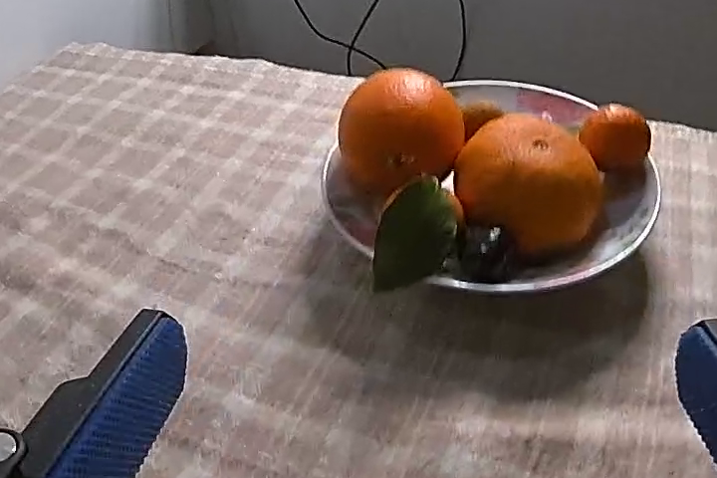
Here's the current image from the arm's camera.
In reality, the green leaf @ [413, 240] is three centimetres wide.
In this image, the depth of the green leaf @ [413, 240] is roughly twenty-five centimetres.
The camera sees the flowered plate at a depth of thirty-one centimetres.
